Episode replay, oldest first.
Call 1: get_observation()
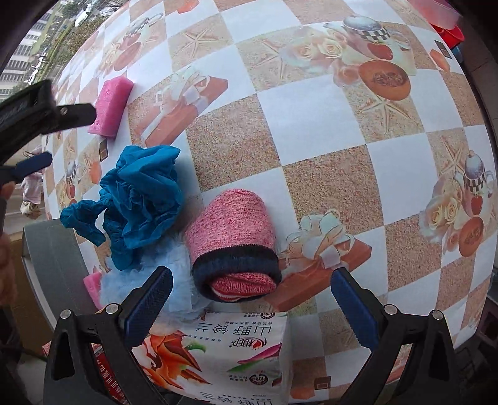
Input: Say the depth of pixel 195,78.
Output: 0.137 metres
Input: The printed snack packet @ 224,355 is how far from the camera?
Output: 0.102 metres
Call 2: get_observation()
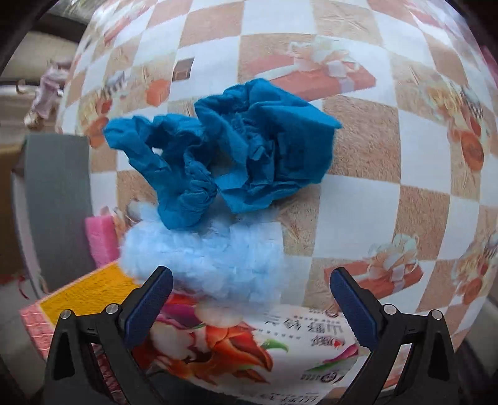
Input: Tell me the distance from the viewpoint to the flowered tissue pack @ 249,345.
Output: 0.100 metres
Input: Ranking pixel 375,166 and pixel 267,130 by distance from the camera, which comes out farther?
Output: pixel 375,166
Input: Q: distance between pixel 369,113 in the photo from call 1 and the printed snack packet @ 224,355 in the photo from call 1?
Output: 0.203 metres
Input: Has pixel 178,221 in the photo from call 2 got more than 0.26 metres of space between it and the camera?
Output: no
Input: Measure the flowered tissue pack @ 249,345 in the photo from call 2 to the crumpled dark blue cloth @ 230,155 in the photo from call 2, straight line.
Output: 0.114 metres
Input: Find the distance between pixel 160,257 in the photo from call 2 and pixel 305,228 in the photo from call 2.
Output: 0.109 metres
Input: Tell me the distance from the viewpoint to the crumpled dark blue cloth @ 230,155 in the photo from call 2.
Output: 0.098 metres
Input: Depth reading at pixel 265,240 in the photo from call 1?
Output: 0.112 metres
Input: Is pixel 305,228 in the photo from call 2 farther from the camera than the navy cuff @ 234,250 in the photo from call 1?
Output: yes
